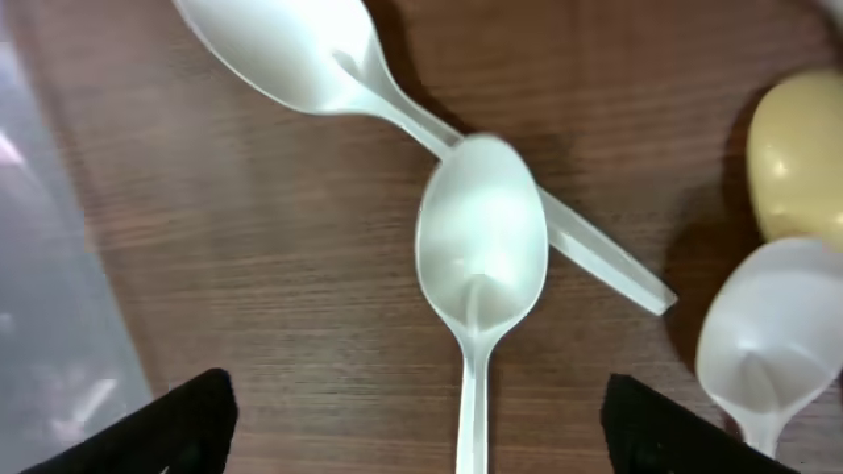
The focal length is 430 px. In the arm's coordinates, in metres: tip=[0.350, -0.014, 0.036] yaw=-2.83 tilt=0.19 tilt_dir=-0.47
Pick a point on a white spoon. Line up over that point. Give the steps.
White spoon: at (481, 250)
Where the gripper would land: (434, 317)
Gap right in the image ≈ 0.013 m
Gap up in the image ≈ 0.022 m
Image right, in the arm's axes = (cos(yaw), sin(yaw)) = (cos(-2.83), sin(-2.83)) = (-0.952, -0.307)
Image up, in the arm's axes = (-sin(yaw), cos(yaw)) = (0.307, -0.952)
Move = gap right · image right + gap up · image up = 0.013 · (-0.952, -0.307) + 0.022 · (0.307, -0.952) = (-0.006, -0.025) m
Goal = tip + move = (0.350, -0.014) + (-0.006, -0.025) = (0.344, -0.039) m
Length of the move = √((-0.006)² + (-0.025)²) = 0.026 m
Already lined up (within 0.02 m)? 0.026 ≥ 0.02, so no
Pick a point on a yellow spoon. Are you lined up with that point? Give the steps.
Yellow spoon: at (796, 132)
Where the gripper would land: (434, 317)
Gap right in the image ≈ 0.089 m
Gap up in the image ≈ 0.055 m
Image right, in the arm's axes = (cos(yaw), sin(yaw)) = (cos(-2.83), sin(-2.83)) = (-0.952, -0.307)
Image up, in the arm's axes = (-sin(yaw), cos(yaw)) = (0.307, -0.952)
Move = gap right · image right + gap up · image up = 0.089 · (-0.952, -0.307) + 0.055 · (0.307, -0.952) = (-0.068, -0.080) m
Goal = tip + move = (0.350, -0.014) + (-0.068, -0.080) = (0.282, -0.094) m
Length of the move = √((-0.068)² + (-0.080)²) = 0.105 m
Lined up (within 0.02 m)? 0.105 ≥ 0.02, so no
